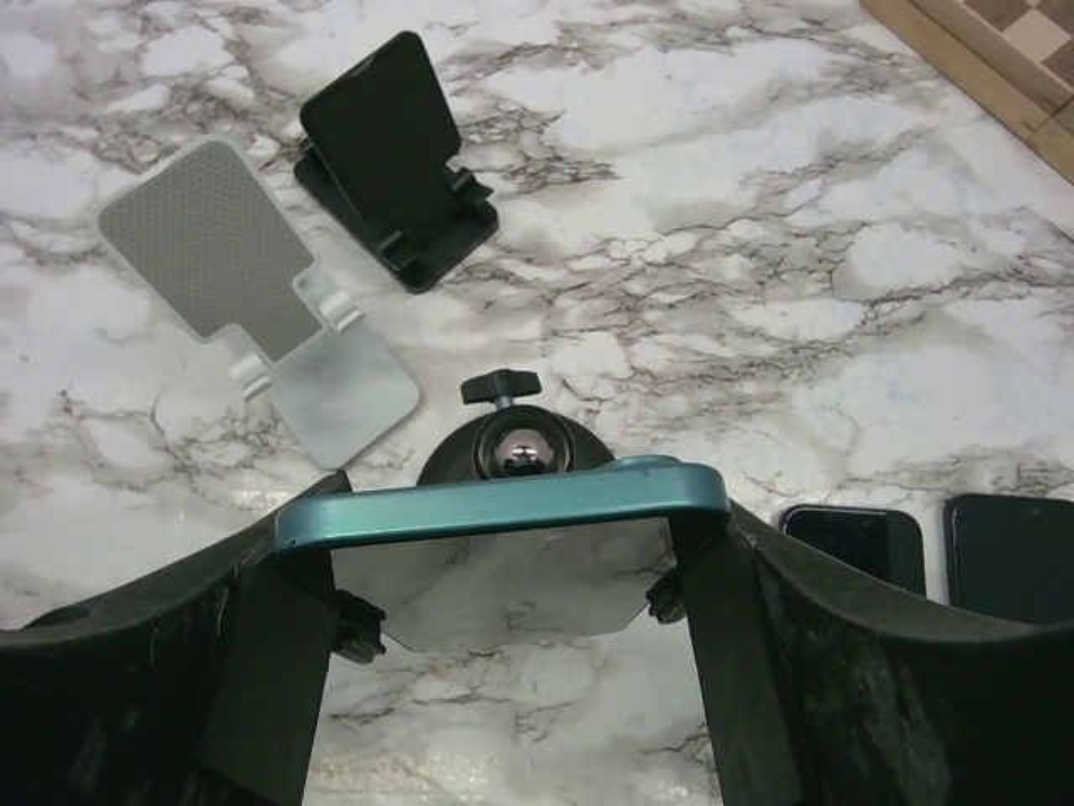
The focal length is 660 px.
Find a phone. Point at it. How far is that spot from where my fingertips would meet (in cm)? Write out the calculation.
Where the fingertips would meet: pixel (514, 494), depth ≈ 14.9 cm
Phone: pixel (505, 501), depth ≈ 9.5 cm
Ahead = object depth - fingertip depth = 9.5 - 14.9 = -5.4 cm
Right of the fingertips ≈ 0.1 cm
Down from the fingertips ≈ -0.6 cm
Straight-line distance = sqrt(ahead^2 + right^2 + down^2) = sqrt((-5.4)^2 + 0.1^2 + (-0.6)^2) = 5.4 cm
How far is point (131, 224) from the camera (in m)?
0.254
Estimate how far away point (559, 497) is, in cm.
9.6
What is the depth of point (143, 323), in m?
0.371
